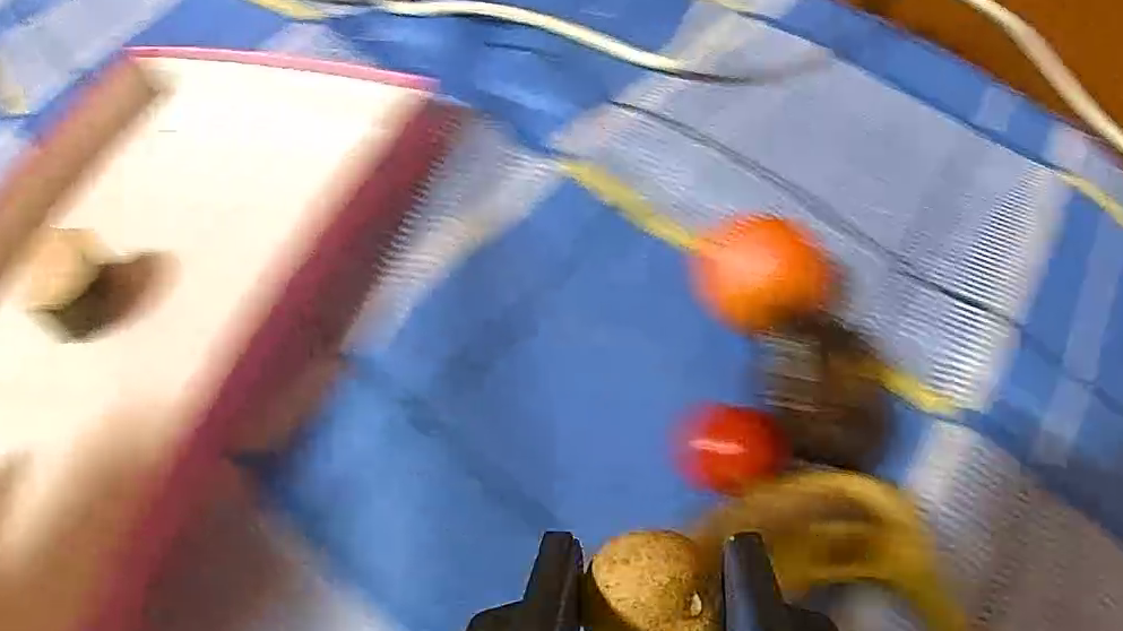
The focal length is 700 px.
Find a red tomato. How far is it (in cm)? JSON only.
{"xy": [731, 447], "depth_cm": 18.7}
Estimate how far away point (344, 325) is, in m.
0.216
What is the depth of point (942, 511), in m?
0.203
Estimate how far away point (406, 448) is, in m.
0.196
